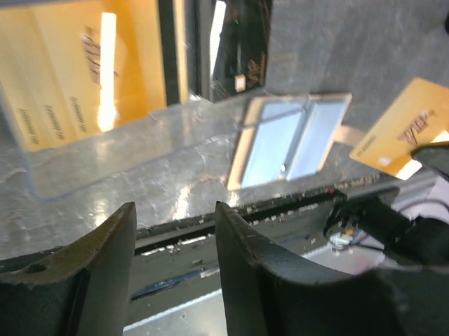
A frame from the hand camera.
1. Which way should the end effector shift to line up with the gold card at pixel <427, 115>, left or right?
right
2. If I'm looking through this camera, how far away is the gold card at pixel <427, 115>?
23.3 cm
